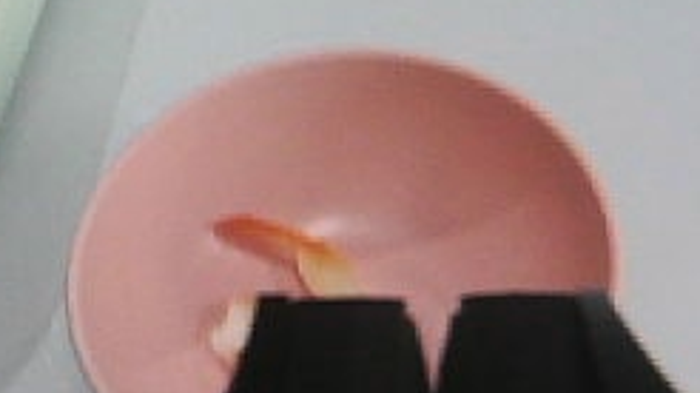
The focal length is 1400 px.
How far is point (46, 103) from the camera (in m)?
0.456
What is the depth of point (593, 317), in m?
0.111
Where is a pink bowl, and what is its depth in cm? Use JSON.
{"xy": [425, 169], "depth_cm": 39.7}
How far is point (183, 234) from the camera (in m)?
0.383
